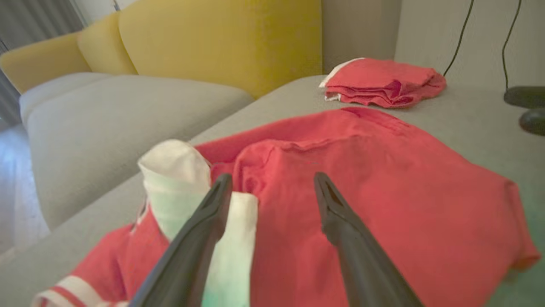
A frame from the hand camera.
depth reading for the point at (503, 108)	27.9 cm
depth at the point at (483, 77)	70.2 cm
direct distance the point at (483, 77)–the point at (503, 108)	63.9 cm
depth at the point at (90, 230)	20.8 cm
